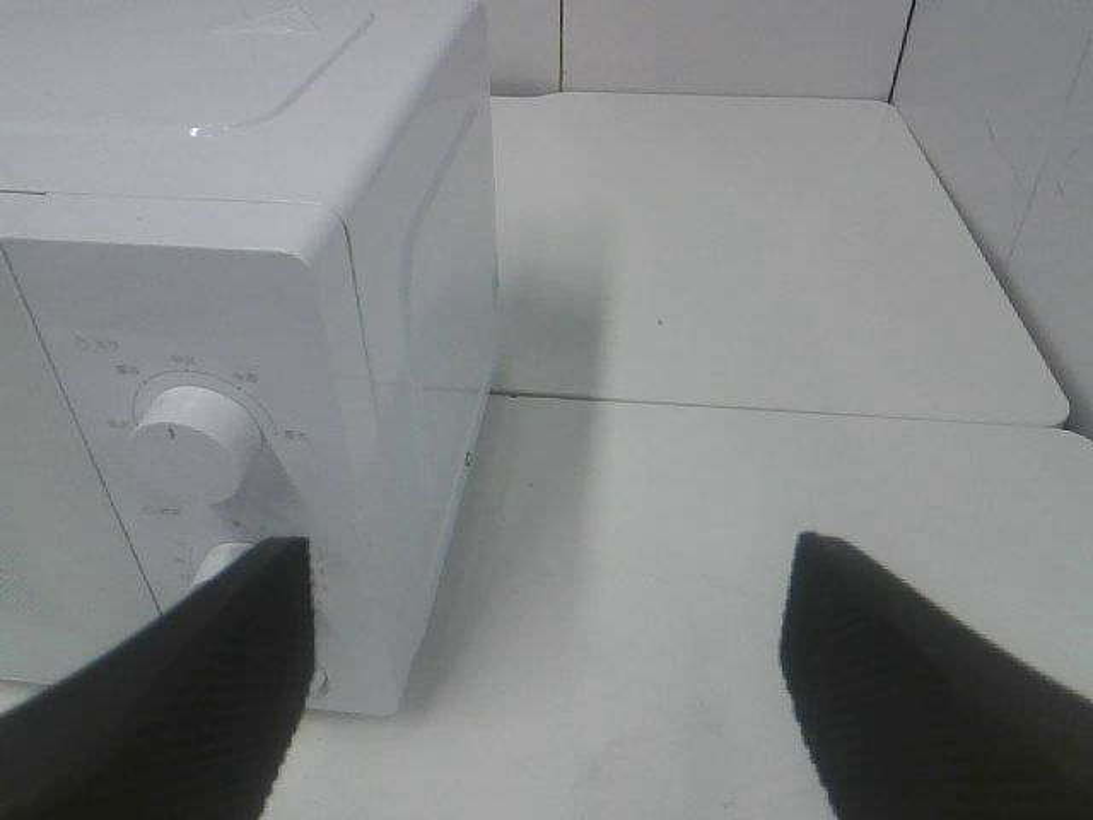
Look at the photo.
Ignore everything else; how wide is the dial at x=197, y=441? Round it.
Looks like 4 cm.
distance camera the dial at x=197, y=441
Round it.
Roughly 27 cm.
